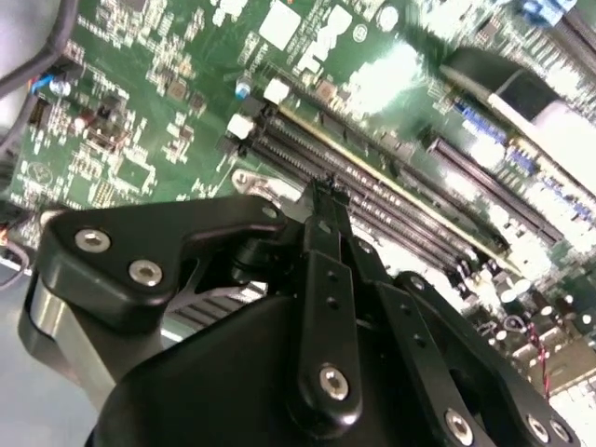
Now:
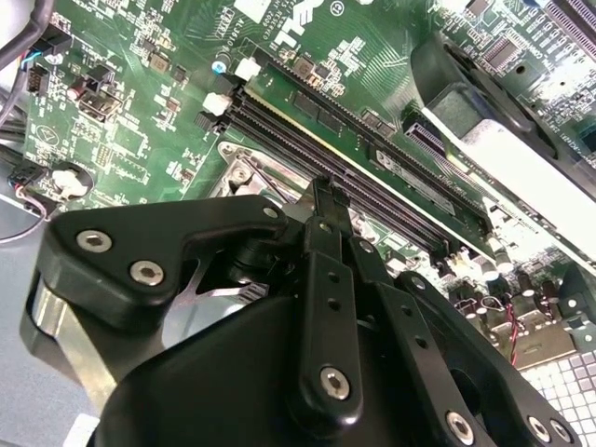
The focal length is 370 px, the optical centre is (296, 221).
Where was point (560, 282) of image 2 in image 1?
[569, 299]
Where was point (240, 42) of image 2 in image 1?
[262, 68]
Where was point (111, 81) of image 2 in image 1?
[121, 111]
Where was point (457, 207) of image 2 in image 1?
[476, 224]
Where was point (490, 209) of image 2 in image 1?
[503, 227]
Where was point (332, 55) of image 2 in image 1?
[354, 78]
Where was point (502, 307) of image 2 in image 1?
[524, 328]
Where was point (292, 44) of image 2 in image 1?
[315, 69]
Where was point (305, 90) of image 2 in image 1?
[328, 113]
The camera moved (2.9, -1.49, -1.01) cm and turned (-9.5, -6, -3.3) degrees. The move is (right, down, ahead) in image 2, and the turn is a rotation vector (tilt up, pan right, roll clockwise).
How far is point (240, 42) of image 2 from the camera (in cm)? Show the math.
In image 1: (262, 68)
Lens distortion: small
With the camera's turn undone = (262, 68) rotated by (9.5, 6, 3.3) degrees = (311, -10)
Disparity in x = 311 - 240 = 71 px
Pixels from centre = 311 - 296 = 15 px
Depth = (focal length * move right - pixels from centre * move ahead) / disparity = (370 * 2.9 - 15 * (-1.01)) / 71 = (1073 - (-15.15)) / 71 = 1088.15 / 71 = 15.3 cm
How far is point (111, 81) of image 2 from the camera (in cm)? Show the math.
In image 1: (121, 111)
Lens distortion: small
With the camera's turn undone = (121, 111) rotated by (9.5, 6, 3.3) degrees = (165, 37)
Disparity in x = 165 - 111 = 54 px
Pixels from centre = 165 - 296 = -131 px
Depth = (focal length * move right - pixels from centre * move ahead) / disparity = (370 * 2.9 - (-131) * (-1.01)) / 54 = (1073 - 132.31) / 54 = 940.69 / 54 = 17.4 cm
